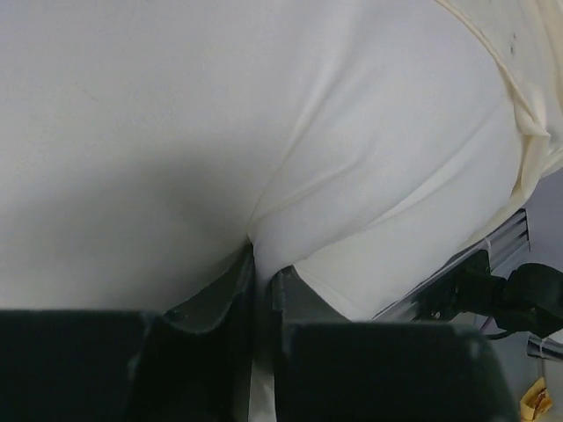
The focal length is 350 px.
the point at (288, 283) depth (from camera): 3.9 inches
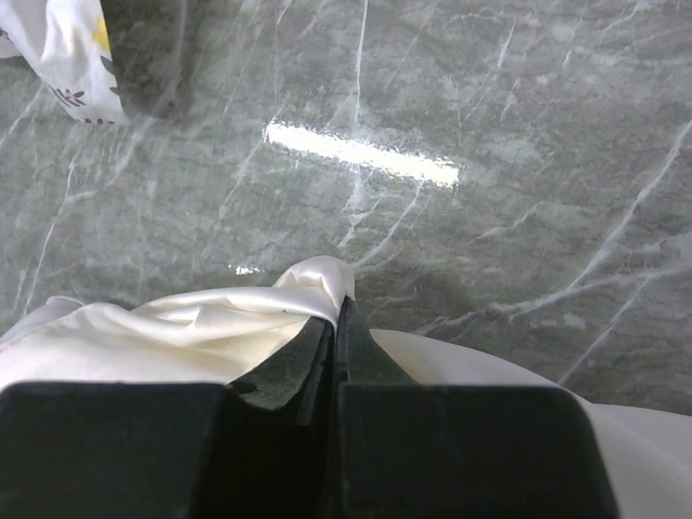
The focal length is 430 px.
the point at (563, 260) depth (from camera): 6.9 inches
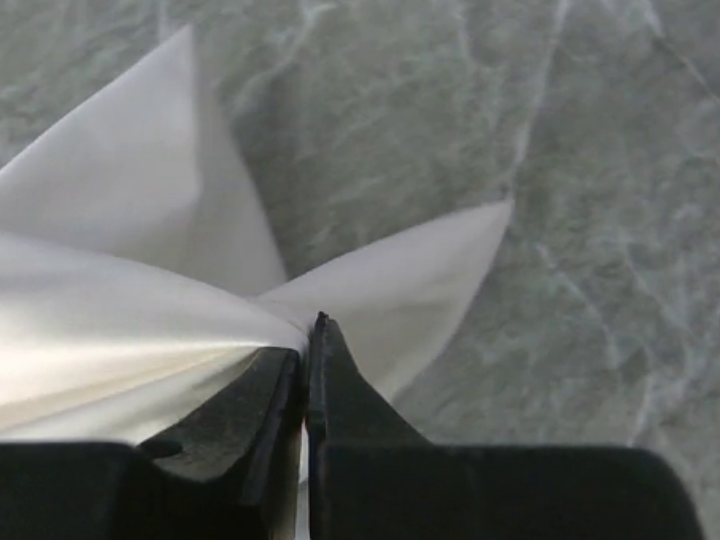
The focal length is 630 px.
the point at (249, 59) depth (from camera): 17.7 inches
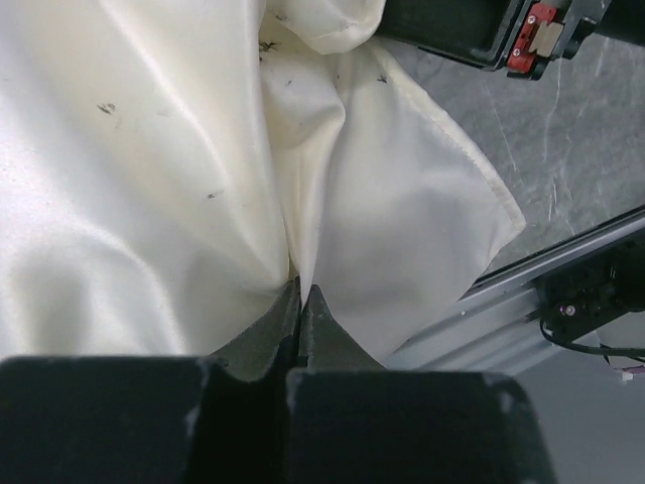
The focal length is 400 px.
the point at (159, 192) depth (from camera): 7.3 inches
